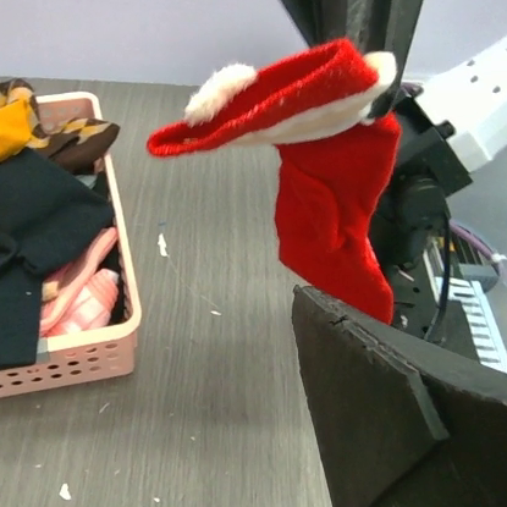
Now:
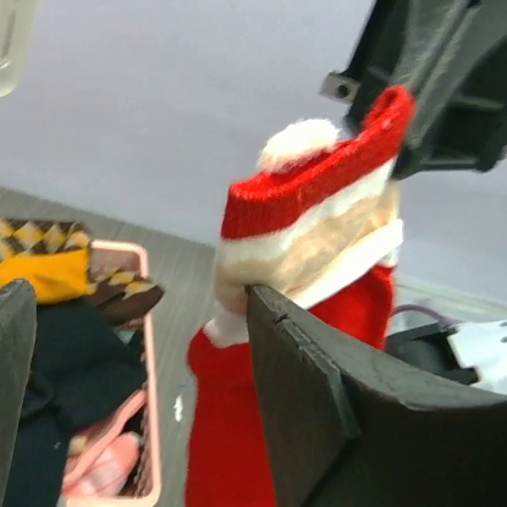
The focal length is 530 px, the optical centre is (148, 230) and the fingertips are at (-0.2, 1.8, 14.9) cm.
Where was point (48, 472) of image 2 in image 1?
[23, 318]
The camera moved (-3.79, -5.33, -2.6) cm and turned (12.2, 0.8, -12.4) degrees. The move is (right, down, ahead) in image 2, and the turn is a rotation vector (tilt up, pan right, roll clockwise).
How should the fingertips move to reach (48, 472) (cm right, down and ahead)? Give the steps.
Match in image 1: (23, 318)
Lens distortion: small
With the camera's turn undone = (23, 318) rotated by (-12.2, -0.8, 12.4) degrees = (-22, 407)
Disparity in x = -22 - 48 = -70 px
Pixels from centre = -22 - 148 = -170 px
Depth = (focal length × move right - pixels from centre × move ahead) / disparity = (530 × (-3.79) - (-170) × (-2.6)) / (-70) = (-2008.7 - 442) / (-70) = -2450.7 / (-70) = 35.0 cm
Right of the camera ≈ -6.7 cm
Down from the camera ≈ 16.1 cm
From the fingertips = (right, down, depth) - fingertips = (-6.7, 16.1, 35.0) - (-0.2, 1.8, 14.9) = (-6.5, 14.3, 20.1) cm
Between the fingers? no
